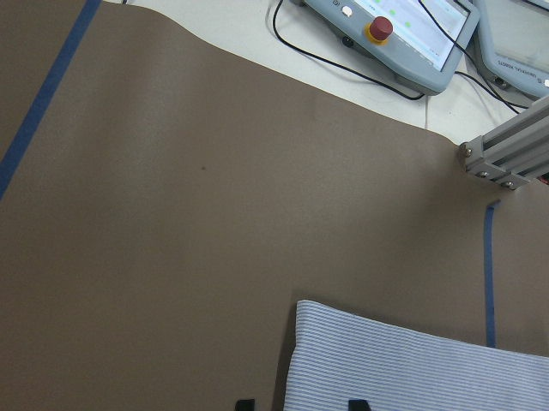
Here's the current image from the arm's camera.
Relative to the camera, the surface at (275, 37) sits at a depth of 513 mm.
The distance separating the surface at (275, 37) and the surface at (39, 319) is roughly 423 mm.
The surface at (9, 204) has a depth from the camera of 250 mm.
